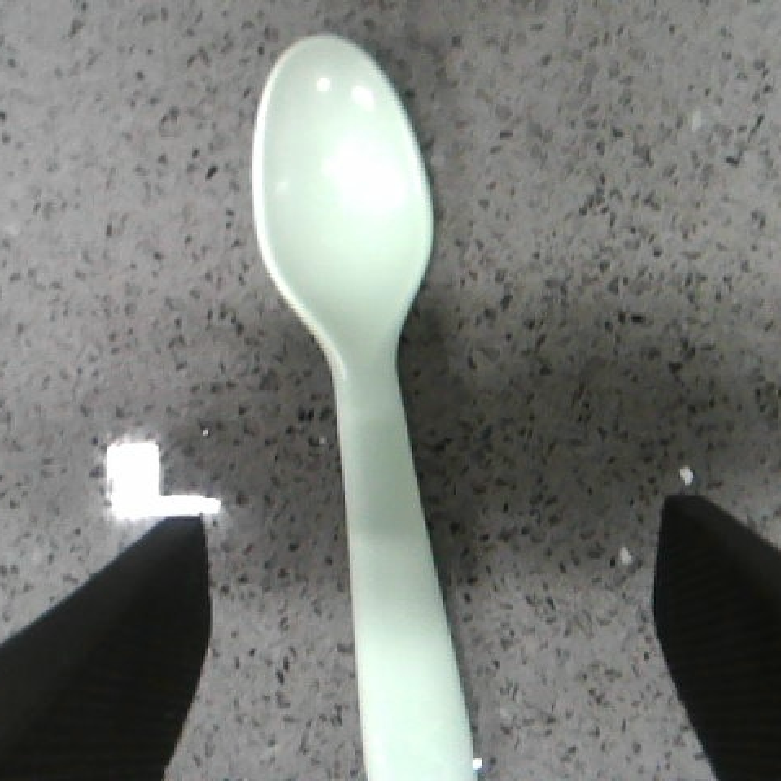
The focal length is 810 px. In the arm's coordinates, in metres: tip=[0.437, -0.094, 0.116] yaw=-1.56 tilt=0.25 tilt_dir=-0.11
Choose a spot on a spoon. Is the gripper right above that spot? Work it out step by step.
Spoon: pixel (340, 191)
Going straight down, the gripper lands at: (423, 492)
Offset right in the image ≈ -0.015 m
Offset up in the image ≈ 0.056 m
Image right, in the arm's axes = (cos(yaw), sin(yaw)) = (cos(-1.56), sin(-1.56)) = (0.011, -1.000)
Image up, in the arm's axes = (-sin(yaw), cos(yaw)) = (1.000, 0.011)
Move = offset right * image right + offset up * image up = -0.015 * (0.011, -1.000) + 0.056 * (1.000, 0.011) = (0.056, 0.016) m
Target = tip + move = (0.437, -0.094) + (0.056, 0.016) = (0.493, -0.078) m
Distance to move = sqrt(0.056^2 + 0.016^2) = 0.058 m
Lined up (within 0.02 m)? 0.058 >= 0.02, so no
